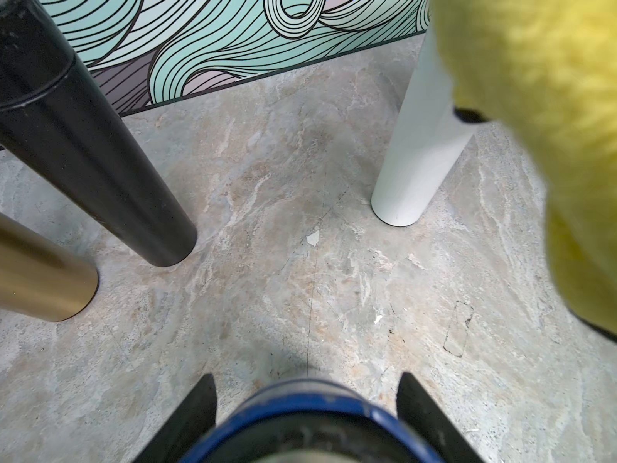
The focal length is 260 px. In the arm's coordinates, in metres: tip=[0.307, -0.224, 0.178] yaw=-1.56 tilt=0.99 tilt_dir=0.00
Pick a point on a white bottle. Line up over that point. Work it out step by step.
White bottle: at (418, 161)
Spot straight below the gripper: (307, 383)
Gap right in the image ~ 0.104 m
Gap up in the image ~ 0.170 m
Image right, in the arm's axes = (cos(yaw), sin(yaw)) = (cos(-1.56), sin(-1.56)) = (0.011, -1.000)
Image up, in the arm's axes = (-sin(yaw), cos(yaw)) = (1.000, 0.011)
Move = gap right * image right + gap up * image up = 0.104 * (0.011, -1.000) + 0.170 * (1.000, 0.011) = (0.171, -0.102) m
Target = tip + move = (0.307, -0.224) + (0.171, -0.102) = (0.478, -0.326) m
Distance to move = sqrt(0.171**2 + (-0.102)**2) = 0.199 m
Lined up already (within 0.02 m)? 0.199 >= 0.02, so no
